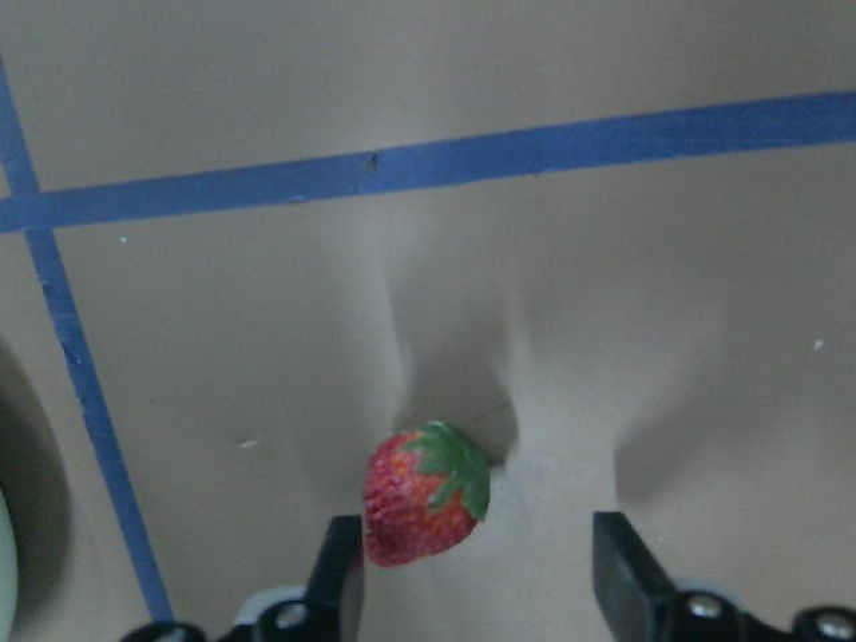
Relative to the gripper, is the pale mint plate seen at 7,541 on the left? Yep.
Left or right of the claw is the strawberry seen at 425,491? Left.
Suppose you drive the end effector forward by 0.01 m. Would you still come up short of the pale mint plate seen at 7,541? Yep.
